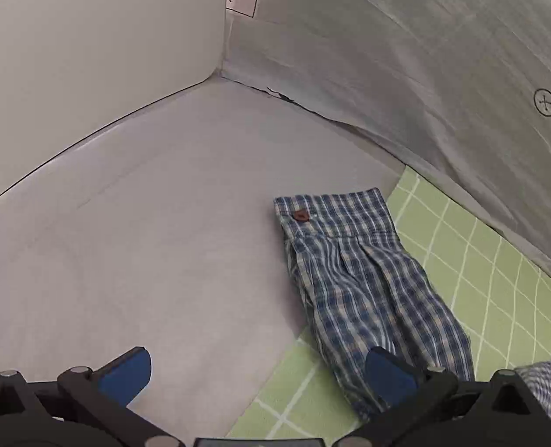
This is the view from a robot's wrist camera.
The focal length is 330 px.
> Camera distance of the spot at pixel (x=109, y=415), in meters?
Roughly 0.061 m.
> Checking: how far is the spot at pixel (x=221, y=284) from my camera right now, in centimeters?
The spot at pixel (x=221, y=284) sits about 21.1 cm away.
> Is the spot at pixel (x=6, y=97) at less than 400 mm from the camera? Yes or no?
Yes.
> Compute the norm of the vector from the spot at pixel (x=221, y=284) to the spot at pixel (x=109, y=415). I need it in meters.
Somewhere around 0.150 m.
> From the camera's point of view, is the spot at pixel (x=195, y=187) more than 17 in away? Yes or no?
No.
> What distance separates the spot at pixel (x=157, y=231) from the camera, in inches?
9.0 in from the camera.
